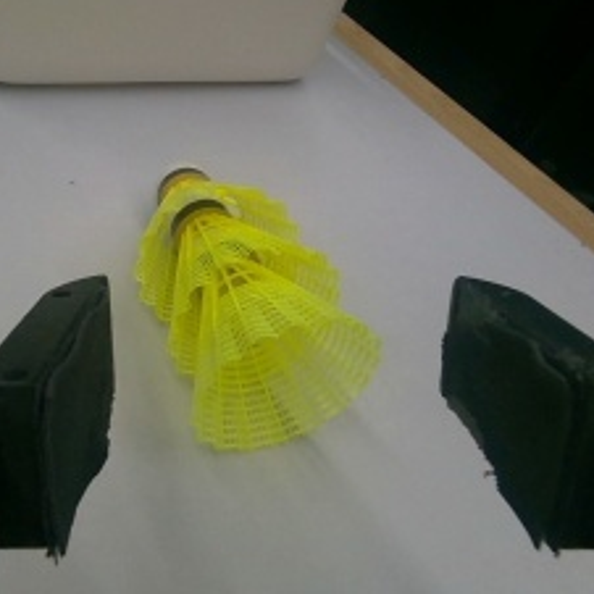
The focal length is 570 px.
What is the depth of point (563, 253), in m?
0.36
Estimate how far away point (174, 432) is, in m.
0.20
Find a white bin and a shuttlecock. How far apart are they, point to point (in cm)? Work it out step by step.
White bin: at (43, 22), depth ≈ 28.1 cm
Shuttlecock: at (201, 245), depth ≈ 20.2 cm
Offset in the image plane ≈ 14.1 cm
Depth offset = 28.1 - 20.2 = 7.9 cm
Total distance = √(offset in the image plane² + depth offset²) = √(14.1² + 7.9²) = 16.2 cm
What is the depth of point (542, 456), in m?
0.07
